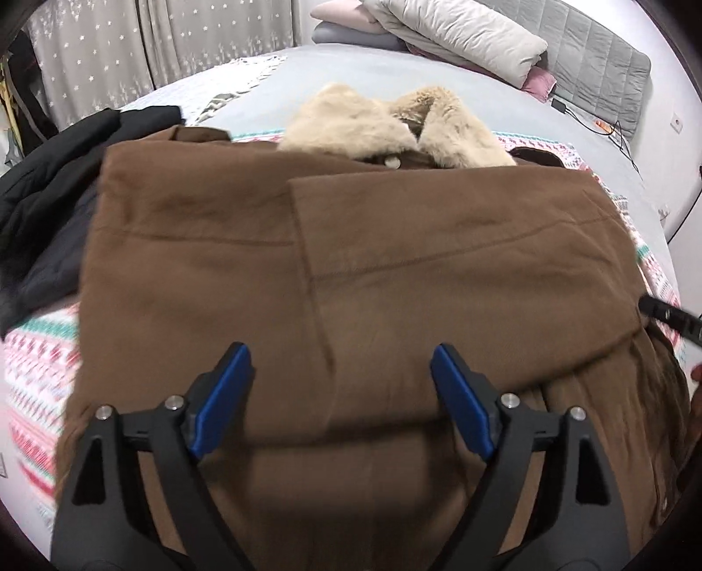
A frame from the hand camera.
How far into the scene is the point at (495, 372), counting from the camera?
4.9 inches
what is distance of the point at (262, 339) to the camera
5.6 inches
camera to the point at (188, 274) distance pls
6.5 inches
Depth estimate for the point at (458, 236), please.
7.1 inches
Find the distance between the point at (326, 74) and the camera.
25.2 inches
